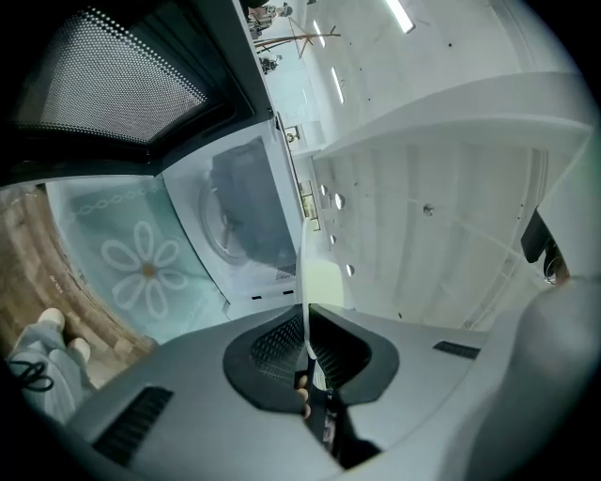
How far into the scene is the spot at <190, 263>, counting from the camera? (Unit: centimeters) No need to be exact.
25 cm
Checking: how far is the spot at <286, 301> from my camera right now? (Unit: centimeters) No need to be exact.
31 cm
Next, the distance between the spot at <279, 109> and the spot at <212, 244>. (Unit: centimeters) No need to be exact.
515 cm
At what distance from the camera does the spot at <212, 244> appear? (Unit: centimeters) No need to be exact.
28 cm
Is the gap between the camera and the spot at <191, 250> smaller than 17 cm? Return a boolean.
False
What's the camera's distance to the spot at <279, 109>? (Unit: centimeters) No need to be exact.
347 cm
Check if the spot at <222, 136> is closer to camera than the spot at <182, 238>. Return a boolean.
True
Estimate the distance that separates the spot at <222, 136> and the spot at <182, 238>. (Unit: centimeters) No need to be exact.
21 cm
